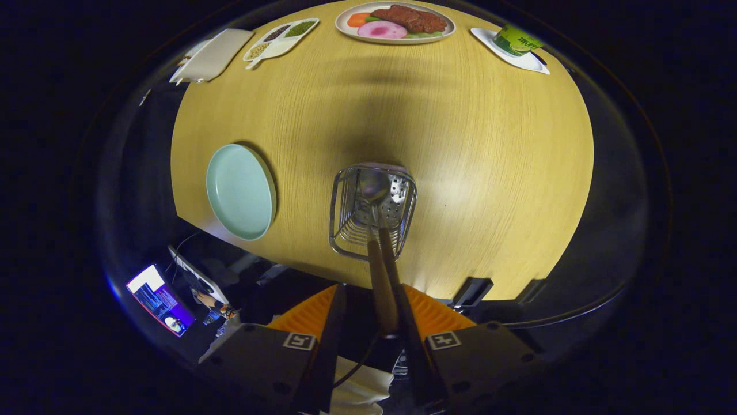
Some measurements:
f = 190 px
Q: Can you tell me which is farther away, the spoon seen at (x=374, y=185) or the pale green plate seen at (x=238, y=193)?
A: pale green plate
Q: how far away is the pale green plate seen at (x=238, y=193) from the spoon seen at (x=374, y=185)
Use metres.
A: 0.279
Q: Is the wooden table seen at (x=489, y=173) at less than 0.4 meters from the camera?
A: Yes
